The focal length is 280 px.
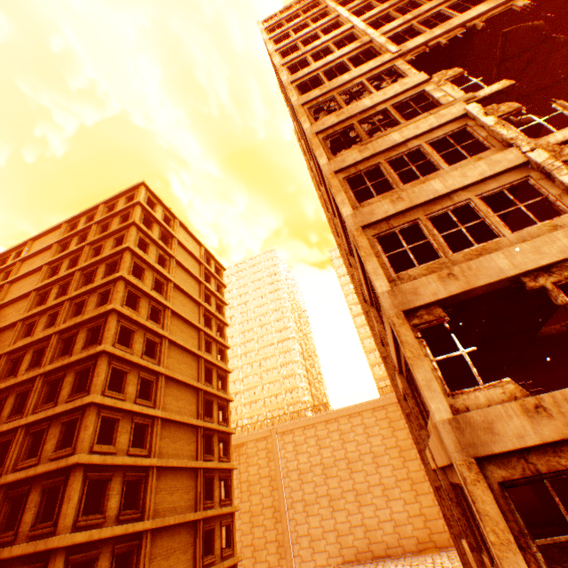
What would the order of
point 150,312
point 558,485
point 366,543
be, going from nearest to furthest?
1. point 558,485
2. point 150,312
3. point 366,543

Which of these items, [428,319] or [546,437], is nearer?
[546,437]

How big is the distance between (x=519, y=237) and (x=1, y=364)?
30.7m

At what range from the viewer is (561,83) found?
15.5 meters

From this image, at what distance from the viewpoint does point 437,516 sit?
36938 mm

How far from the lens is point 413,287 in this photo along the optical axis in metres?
6.90

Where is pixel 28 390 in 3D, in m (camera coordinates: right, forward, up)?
(-16.65, 18.53, -6.92)

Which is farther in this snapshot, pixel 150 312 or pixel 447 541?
pixel 447 541

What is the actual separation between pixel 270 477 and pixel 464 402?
5075 cm

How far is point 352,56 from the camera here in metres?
14.9

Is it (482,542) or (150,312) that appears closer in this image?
(482,542)

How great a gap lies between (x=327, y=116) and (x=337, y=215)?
15.1ft

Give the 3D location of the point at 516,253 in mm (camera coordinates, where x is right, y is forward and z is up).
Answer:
(5262, 6414, 692)

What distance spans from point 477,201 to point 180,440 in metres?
23.3

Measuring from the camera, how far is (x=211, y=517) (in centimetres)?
2133

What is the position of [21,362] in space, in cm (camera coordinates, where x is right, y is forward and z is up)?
(-1880, 2036, -563)

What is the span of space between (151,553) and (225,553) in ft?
25.7

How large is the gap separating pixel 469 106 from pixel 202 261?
29.7 metres

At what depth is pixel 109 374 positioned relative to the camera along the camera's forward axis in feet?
57.1

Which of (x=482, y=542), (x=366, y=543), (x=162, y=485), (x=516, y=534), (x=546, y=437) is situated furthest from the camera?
(x=366, y=543)

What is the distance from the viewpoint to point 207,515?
67.1ft

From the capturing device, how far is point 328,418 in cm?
4762

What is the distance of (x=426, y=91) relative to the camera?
11.0 meters
